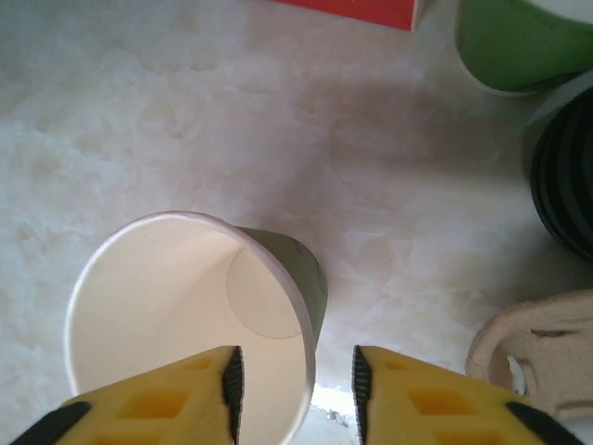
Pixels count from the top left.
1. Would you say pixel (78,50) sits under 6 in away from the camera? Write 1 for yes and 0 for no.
0
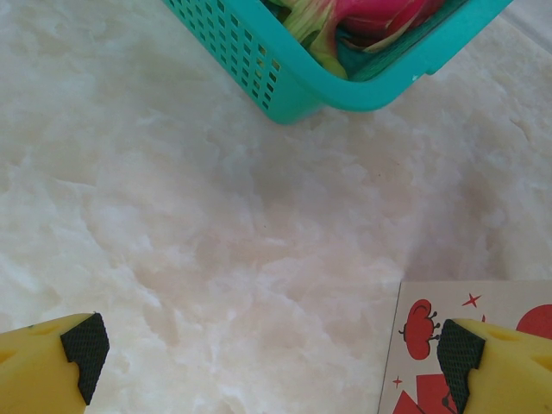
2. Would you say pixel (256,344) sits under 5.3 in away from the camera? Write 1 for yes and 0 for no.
0
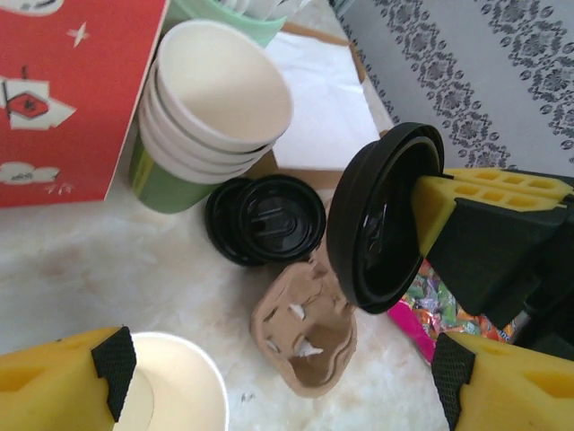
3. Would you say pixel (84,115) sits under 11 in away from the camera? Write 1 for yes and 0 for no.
1
